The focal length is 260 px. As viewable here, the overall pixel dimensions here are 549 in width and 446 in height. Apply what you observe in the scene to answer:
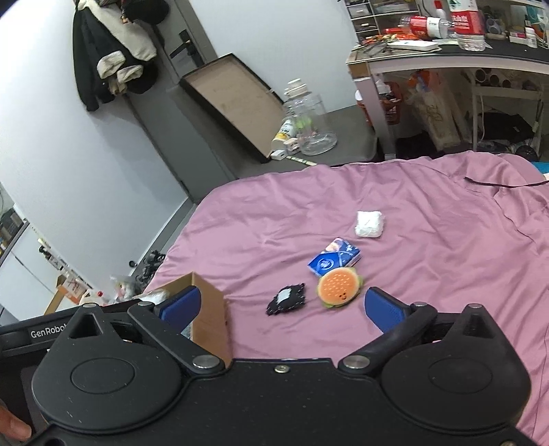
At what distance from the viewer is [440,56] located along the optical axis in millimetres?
343

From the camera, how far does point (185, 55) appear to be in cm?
96.9

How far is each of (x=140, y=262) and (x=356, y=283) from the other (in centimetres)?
146.7

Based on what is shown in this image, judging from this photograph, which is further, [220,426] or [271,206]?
[271,206]

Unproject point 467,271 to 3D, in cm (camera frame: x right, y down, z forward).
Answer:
(26.0, 6.4, 28.7)

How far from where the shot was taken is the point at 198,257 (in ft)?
1.850

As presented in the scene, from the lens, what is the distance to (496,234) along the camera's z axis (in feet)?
0.974

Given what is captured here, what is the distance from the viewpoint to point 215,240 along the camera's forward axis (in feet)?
1.896

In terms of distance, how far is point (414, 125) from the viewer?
868 millimetres

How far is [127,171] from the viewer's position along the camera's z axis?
137.2cm

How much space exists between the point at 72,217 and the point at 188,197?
888 millimetres

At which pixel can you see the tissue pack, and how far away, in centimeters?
(335, 261), 38.5 centimeters

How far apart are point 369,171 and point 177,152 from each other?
1362 mm

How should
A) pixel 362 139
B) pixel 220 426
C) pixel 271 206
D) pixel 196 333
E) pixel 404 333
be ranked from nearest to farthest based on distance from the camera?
pixel 220 426
pixel 404 333
pixel 196 333
pixel 271 206
pixel 362 139

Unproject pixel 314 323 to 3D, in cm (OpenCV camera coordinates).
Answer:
(4.5, 13.5, 33.8)

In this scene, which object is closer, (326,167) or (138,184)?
(326,167)

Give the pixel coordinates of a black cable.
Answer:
[509, 186]

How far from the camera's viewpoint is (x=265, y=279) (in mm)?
442

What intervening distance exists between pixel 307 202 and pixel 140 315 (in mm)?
485
